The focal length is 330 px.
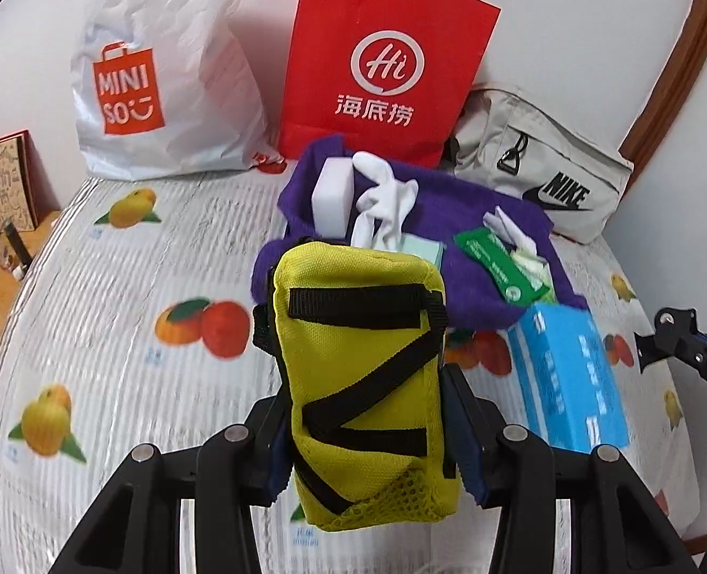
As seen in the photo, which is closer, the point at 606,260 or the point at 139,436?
the point at 139,436

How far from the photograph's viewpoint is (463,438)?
80 millimetres

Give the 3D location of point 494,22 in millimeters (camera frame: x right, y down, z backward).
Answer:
(159, -315, -264)

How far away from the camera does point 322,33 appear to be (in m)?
0.28

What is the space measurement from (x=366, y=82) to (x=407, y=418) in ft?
1.21

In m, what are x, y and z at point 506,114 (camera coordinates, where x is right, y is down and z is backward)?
(0.207, -0.241, -0.371)

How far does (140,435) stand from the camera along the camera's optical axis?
0.597 ft

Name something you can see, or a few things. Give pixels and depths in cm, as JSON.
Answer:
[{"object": "beige Nike bag", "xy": [540, 174], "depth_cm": 39.4}, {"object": "red paper bag", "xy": [386, 62], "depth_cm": 31.1}, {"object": "white plastic bag", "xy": [167, 51], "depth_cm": 19.9}, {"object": "fruit-print tablecloth", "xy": [114, 317], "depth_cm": 22.8}, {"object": "purple cloth", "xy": [434, 216], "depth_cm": 39.7}, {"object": "green tissue pack", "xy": [503, 264], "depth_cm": 34.1}]

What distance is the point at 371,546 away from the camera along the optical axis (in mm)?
172

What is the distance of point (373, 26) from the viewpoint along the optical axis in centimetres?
27.4

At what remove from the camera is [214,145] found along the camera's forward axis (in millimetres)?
320

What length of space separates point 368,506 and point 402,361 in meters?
0.05

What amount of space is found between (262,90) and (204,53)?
0.17 m

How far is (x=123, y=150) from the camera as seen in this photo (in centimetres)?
28.0

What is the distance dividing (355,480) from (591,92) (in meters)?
0.72

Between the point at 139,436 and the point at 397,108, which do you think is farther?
the point at 397,108

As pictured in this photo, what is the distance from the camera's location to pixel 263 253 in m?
0.25

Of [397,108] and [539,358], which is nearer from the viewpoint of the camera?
[539,358]
